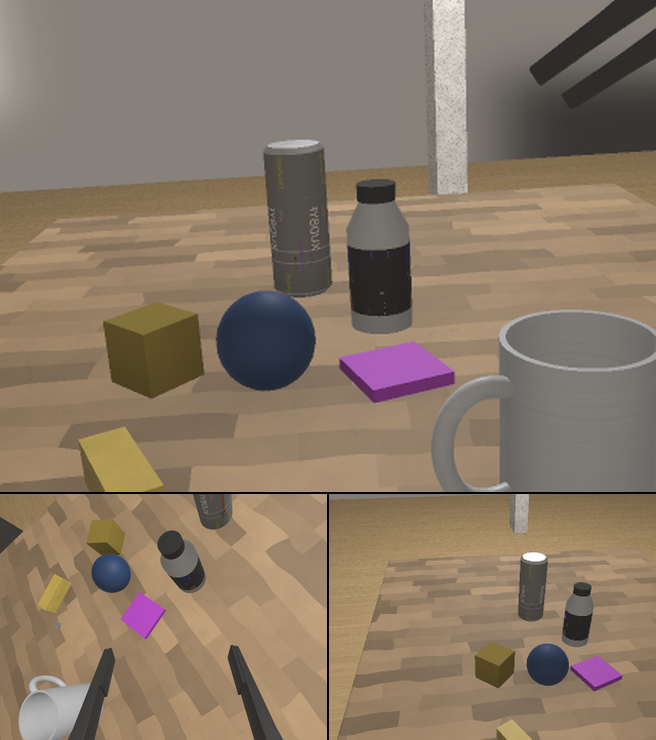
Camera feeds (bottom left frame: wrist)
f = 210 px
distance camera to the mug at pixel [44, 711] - 32.2 cm
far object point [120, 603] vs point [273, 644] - Point [120, 603]
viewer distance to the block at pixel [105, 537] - 36.3 cm
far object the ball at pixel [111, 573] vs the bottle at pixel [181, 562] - The ball
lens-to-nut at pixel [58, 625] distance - 41.5 cm
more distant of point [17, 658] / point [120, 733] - Point [17, 658]
